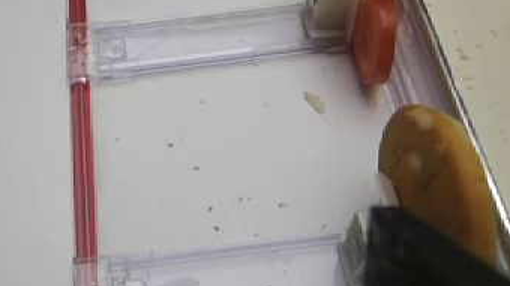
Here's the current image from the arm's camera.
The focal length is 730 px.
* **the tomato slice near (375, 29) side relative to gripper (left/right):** right
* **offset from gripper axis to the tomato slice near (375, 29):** right: 10.0 centimeters / down: 2.9 centimeters
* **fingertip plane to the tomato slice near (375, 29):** 22.9 centimeters
